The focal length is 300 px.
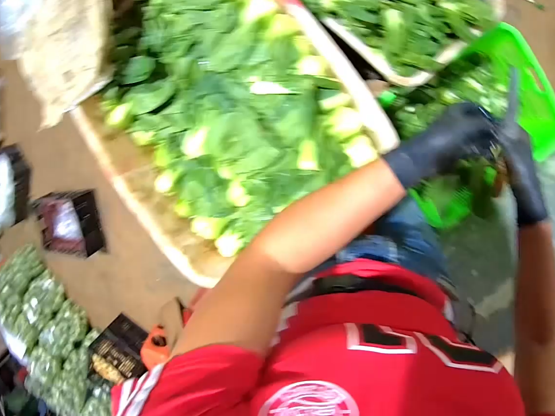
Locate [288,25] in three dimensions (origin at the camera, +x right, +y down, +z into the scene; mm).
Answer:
(13, -348, 490)

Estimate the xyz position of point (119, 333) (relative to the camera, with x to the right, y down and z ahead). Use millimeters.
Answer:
(-1181, 888, 1826)

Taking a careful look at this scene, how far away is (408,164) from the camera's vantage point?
296 millimetres

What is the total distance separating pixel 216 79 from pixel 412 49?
1.646 feet

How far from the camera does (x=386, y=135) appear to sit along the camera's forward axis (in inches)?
16.98

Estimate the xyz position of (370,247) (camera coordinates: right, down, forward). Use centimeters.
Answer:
(13.5, 5.6, 41.6)

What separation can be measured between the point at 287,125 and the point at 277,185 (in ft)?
0.373

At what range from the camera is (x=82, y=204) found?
1.555 m

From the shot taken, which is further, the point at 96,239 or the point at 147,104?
the point at 96,239

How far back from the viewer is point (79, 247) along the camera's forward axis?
1639mm

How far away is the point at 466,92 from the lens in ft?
3.107

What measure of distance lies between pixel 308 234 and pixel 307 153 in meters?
0.249

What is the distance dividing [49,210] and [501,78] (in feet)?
8.775

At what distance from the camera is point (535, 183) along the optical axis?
29.0 centimetres

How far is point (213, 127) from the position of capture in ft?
1.796

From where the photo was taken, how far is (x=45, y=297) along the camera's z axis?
191.4cm

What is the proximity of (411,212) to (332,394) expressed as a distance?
0.631m

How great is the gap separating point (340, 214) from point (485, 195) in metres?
0.228

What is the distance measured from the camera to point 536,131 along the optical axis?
2.485 feet
